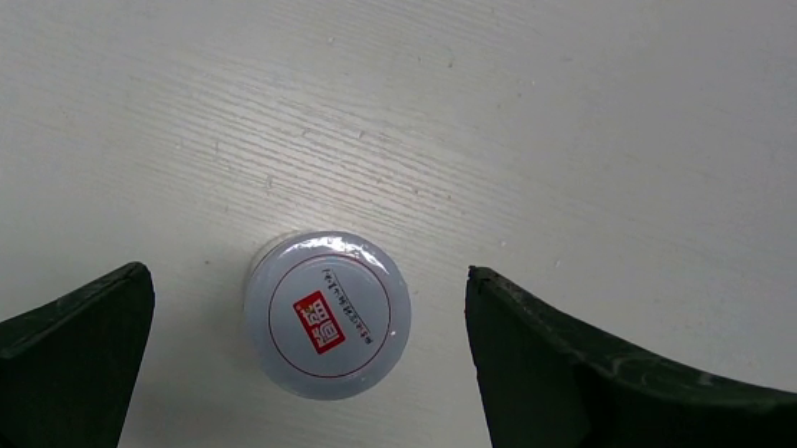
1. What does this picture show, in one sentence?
It shows an overhead view of a small round container on a pale surface, between the two dark fingers of an open gripper.
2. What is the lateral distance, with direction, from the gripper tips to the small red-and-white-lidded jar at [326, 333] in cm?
Probably 0.5 cm right.
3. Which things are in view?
A round container with a pale lid, two dark gripper fingers and a light wood-grained surface are in view.
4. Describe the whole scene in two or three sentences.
A round container with a pale lid stands on a light, wood-grained surface, seen from above. The lid has a thin red ring, a red rectangular logo and a line of dark characters. Two dark gripper fingers reach in from the lower left and lower right, on either side of the container.
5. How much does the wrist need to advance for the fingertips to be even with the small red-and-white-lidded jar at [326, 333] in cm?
The small red-and-white-lidded jar at [326, 333]: 1.3 cm.
